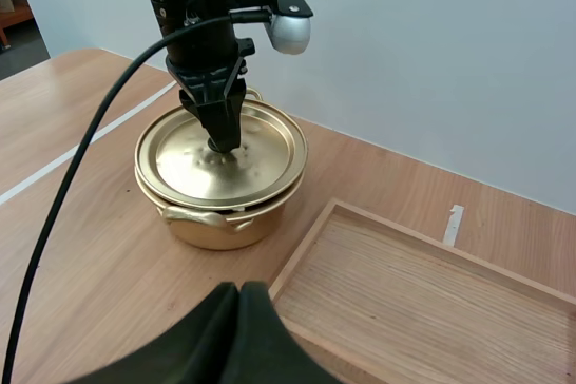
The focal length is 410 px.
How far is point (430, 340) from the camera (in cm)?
34.7
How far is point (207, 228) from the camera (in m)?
0.366
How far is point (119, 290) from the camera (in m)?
0.371
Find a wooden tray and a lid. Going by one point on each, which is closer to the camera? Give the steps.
Wooden tray: pixel (455, 338), depth ≈ 35.0 cm
Lid: pixel (177, 166), depth ≈ 39.4 cm
Comparison: 35.0 < 39.4
Answer: wooden tray
